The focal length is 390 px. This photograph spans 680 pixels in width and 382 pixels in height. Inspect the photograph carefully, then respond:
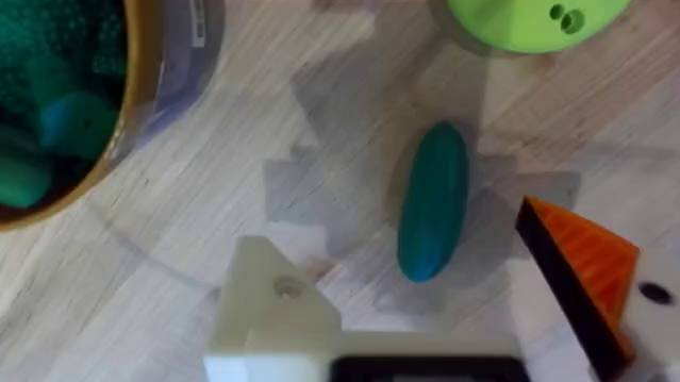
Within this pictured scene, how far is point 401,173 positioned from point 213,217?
0.114m

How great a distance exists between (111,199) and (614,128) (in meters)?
0.285

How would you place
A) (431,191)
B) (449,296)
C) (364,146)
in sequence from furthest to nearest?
(449,296) → (364,146) → (431,191)

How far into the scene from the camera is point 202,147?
0.214 meters

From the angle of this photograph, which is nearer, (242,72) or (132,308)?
(242,72)

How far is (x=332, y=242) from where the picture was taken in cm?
23.6

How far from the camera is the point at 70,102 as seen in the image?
11.6 centimetres

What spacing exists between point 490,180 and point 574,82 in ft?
0.211

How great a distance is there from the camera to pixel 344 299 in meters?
0.253

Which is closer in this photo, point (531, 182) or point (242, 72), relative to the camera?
point (242, 72)

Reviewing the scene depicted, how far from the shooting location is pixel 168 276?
24.6 cm

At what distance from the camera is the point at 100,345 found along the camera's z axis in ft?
0.882

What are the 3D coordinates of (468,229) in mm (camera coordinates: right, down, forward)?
(77, 23, 233)

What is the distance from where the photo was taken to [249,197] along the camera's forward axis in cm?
22.5

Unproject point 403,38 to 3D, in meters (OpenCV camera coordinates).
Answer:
(0.032, -0.075, 0.193)

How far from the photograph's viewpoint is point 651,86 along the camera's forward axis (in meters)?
0.201

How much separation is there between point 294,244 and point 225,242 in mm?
42

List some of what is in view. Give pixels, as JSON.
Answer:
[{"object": "bare white plastic angular holder", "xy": [271, 308]}]
